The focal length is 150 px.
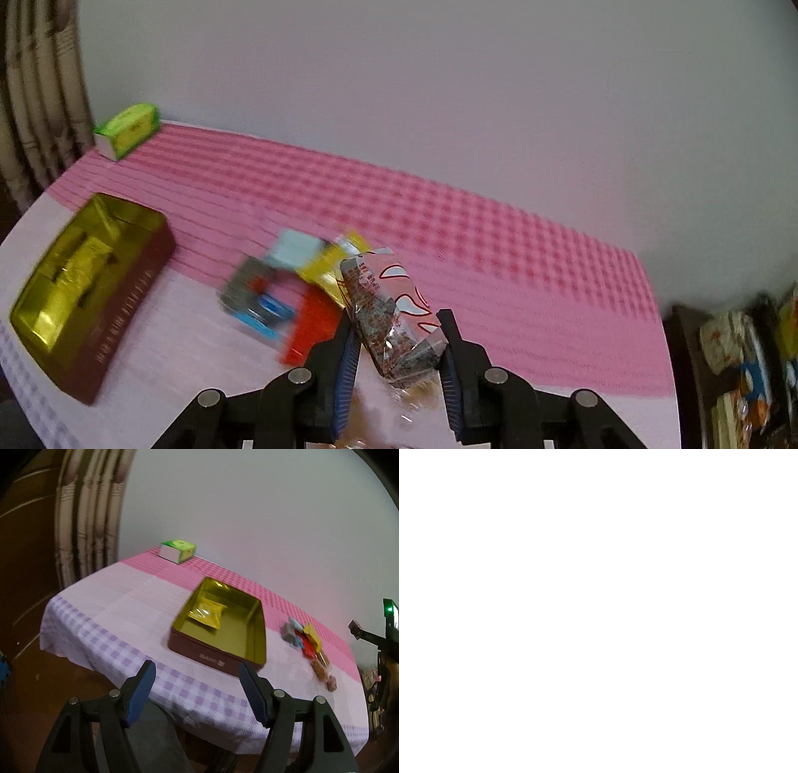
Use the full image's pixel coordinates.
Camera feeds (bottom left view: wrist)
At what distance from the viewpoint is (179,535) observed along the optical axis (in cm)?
63.7

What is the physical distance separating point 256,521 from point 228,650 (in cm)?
52.4

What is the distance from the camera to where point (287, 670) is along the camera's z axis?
0.309 metres

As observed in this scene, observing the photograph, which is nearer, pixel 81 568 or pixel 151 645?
pixel 151 645

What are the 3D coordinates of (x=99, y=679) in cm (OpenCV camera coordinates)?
(-47.5, 28.7, 60.5)

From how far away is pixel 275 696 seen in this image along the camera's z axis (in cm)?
6.7

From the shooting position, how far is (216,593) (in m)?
0.438

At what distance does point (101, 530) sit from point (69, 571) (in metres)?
0.285

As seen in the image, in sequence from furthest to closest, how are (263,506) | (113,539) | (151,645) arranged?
(113,539), (263,506), (151,645)

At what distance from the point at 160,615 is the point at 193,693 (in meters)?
0.179

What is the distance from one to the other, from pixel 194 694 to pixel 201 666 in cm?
5.6

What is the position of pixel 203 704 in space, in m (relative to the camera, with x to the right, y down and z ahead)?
(0.009, 0.127, 0.209)

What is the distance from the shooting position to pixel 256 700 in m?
0.075

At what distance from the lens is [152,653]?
0.828ft

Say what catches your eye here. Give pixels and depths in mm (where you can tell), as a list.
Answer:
- open maroon tin (220, 648)
- yellow packet (205, 614): 342 mm

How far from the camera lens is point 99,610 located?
282mm

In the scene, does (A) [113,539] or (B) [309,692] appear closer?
(B) [309,692]

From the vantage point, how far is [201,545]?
2.083 ft
